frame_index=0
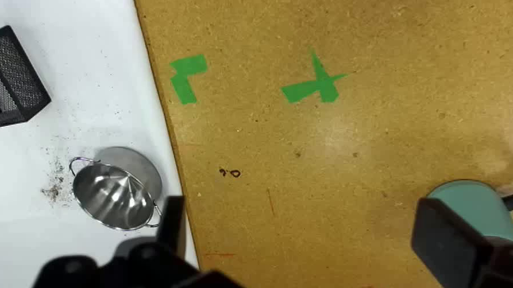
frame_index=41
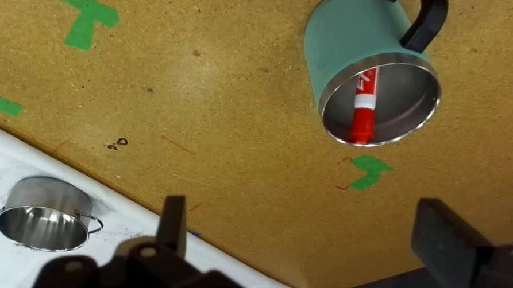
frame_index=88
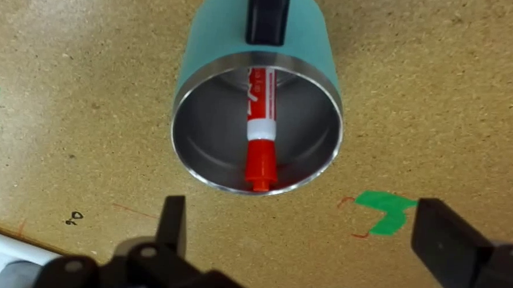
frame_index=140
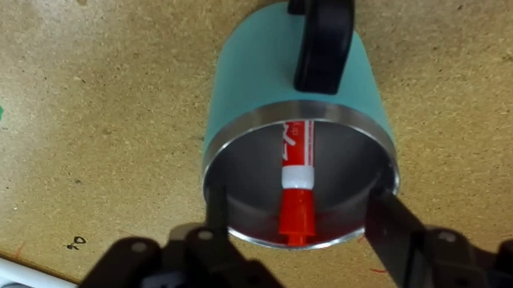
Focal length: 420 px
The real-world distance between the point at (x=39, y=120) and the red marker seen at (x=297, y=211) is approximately 21.9 centimetres.
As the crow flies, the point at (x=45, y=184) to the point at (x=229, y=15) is 23.3 centimetres.
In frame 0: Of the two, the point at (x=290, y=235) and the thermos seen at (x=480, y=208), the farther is the point at (x=290, y=235).
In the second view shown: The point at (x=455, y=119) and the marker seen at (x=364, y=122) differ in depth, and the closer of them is the marker seen at (x=364, y=122).
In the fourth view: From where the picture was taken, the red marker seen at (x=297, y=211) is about 20.9 centimetres away.
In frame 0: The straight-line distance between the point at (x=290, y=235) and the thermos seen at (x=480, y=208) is 25.7 centimetres.
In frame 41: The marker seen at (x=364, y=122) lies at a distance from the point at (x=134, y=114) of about 26.0 centimetres.
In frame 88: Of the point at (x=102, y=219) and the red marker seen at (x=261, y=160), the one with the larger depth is the point at (x=102, y=219).
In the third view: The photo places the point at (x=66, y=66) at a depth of 31.8 centimetres.
